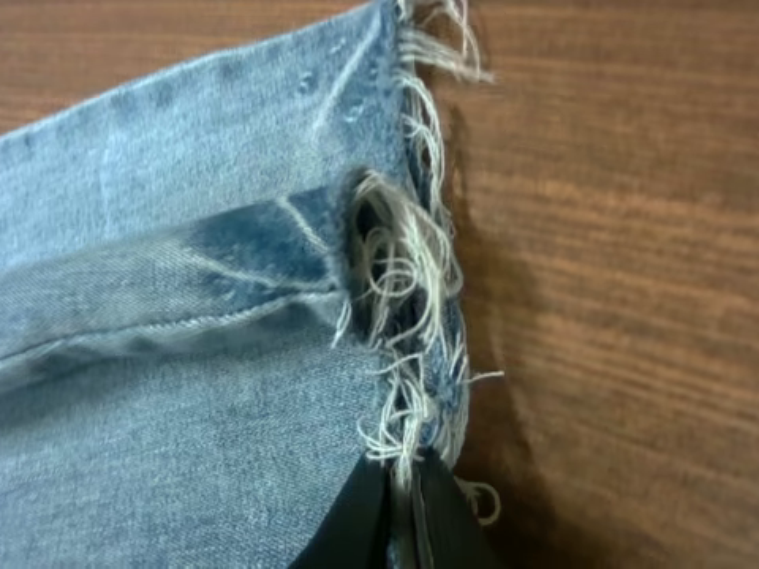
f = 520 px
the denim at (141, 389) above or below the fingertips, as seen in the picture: above
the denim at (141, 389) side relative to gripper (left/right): left
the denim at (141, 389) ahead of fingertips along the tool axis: 1.3 inches
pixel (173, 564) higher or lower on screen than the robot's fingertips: lower
